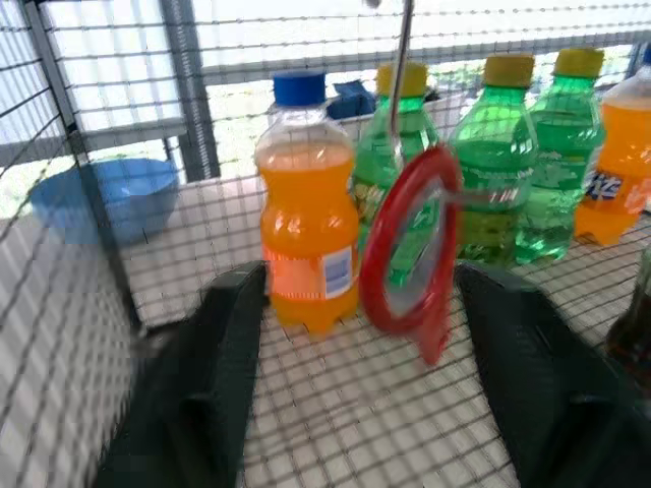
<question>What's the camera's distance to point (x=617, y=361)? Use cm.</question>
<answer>24.5 centimetres, roughly.</answer>
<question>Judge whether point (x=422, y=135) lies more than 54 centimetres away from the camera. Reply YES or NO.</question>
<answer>NO</answer>
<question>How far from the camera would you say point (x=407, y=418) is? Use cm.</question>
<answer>22.6 centimetres from the camera.</answer>
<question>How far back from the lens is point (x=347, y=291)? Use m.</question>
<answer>0.275 metres.</answer>
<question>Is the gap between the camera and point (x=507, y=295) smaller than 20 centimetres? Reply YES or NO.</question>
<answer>YES</answer>
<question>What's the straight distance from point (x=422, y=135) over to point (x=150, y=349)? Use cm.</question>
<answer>They're about 23.6 centimetres apart.</answer>
